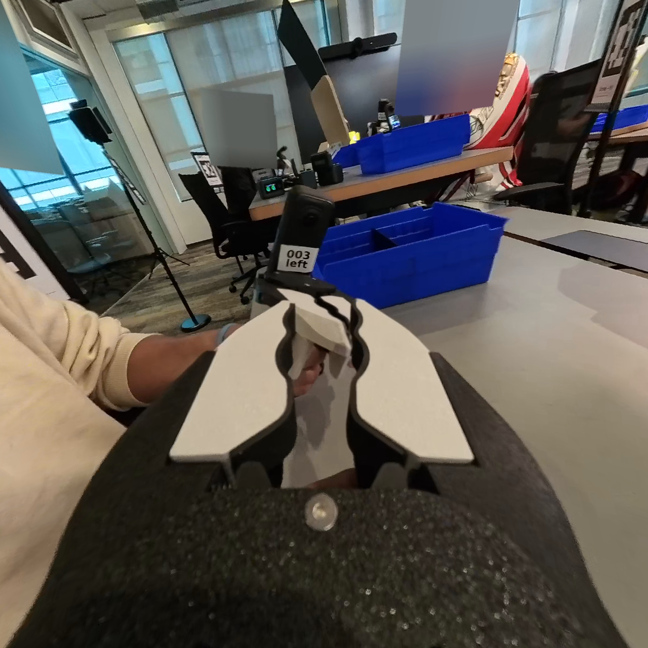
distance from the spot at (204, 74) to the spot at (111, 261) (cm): 298
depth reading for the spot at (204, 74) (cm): 387
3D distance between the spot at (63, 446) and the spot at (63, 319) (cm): 17
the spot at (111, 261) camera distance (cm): 393
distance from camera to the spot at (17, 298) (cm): 29
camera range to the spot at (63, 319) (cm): 33
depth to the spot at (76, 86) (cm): 350
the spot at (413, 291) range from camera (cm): 44
